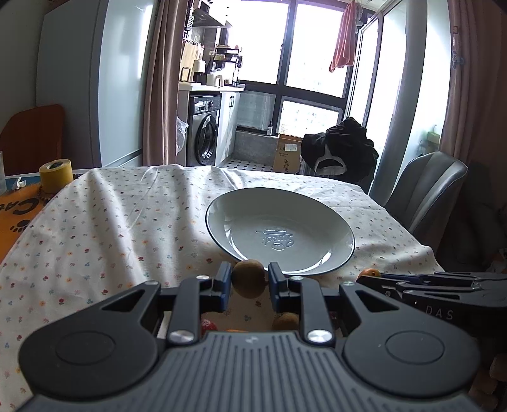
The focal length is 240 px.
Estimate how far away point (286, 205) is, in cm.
39.7
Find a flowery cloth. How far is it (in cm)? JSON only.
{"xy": [117, 229], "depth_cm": 29.1}
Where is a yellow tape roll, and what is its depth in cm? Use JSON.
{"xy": [55, 173], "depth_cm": 35.8}
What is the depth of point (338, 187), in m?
0.589
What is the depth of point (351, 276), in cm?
29.3
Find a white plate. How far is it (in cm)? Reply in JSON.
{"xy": [266, 225], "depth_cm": 36.8}
